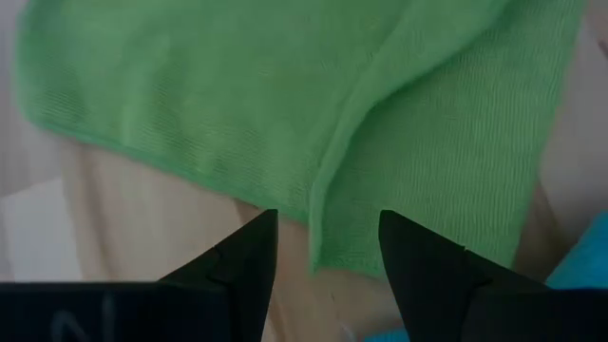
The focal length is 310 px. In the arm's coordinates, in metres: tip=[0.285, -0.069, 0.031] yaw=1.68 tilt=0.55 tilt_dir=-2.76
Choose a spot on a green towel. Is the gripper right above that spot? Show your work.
Green towel: at (340, 109)
Where the gripper would land: (340, 228)
Gap right in the image: about 0.001 m
Gap up in the image: about 0.056 m
Image right, in the arm's axes = (cos(yaw), sin(yaw)) = (cos(1.68), sin(1.68)) = (-0.109, 0.994)
Image up, in the arm's axes = (-sin(yaw), cos(yaw)) = (-0.994, -0.109)
Move = gap right * image right + gap up * image up = 0.001 * (-0.109, 0.994) + 0.056 * (-0.994, -0.109) = (-0.056, -0.005) m
Goal = tip + move = (0.285, -0.069) + (-0.056, -0.005) = (0.229, -0.074) m
Length of the move = sqrt((-0.056)^2 + (-0.005)^2) = 0.056 m
Lined up (within 0.02 m)? 0.056 >= 0.02, so no
